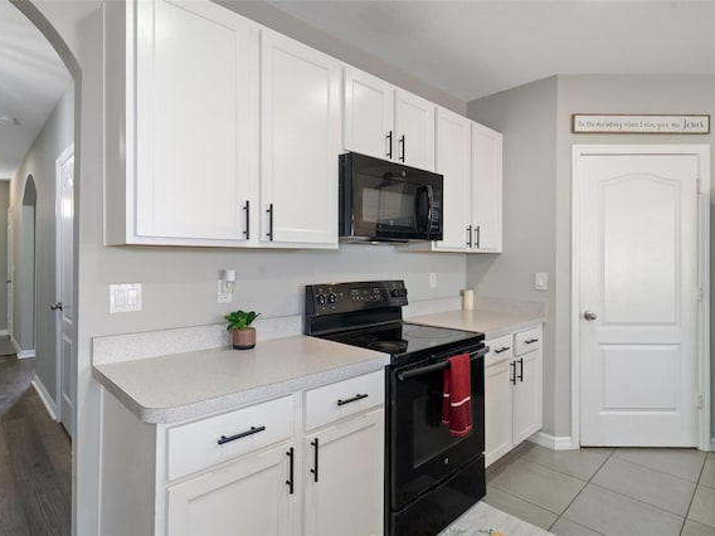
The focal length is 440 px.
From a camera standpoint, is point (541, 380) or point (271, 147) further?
point (541, 380)

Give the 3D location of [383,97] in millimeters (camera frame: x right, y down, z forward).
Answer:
(135, -886, 2261)

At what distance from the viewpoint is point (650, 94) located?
2.89 meters

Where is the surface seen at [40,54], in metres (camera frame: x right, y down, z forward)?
(-1.92, -1.29, 2.69)

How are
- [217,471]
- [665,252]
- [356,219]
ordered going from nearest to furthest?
[217,471], [356,219], [665,252]

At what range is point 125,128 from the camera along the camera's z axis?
1.50 meters

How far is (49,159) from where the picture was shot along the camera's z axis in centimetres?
381

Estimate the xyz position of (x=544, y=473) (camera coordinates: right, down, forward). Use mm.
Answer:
(1129, 1241, 2603)

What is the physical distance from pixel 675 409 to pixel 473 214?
6.22ft

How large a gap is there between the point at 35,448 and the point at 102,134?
2515 mm

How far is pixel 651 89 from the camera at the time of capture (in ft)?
9.48

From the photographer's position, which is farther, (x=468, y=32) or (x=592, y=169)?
(x=592, y=169)

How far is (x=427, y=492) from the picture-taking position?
1.96 metres

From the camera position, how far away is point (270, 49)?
5.93 ft

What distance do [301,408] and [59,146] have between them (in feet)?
10.3

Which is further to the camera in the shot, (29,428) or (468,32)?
(29,428)

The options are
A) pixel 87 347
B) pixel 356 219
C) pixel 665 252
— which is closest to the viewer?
pixel 87 347

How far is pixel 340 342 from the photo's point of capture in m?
2.10

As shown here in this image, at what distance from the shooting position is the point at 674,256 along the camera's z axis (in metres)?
2.86

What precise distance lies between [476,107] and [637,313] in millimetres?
1914

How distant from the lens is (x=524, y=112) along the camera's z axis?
3.12 meters

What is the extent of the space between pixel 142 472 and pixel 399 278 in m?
1.92

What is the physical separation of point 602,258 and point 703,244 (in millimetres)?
623
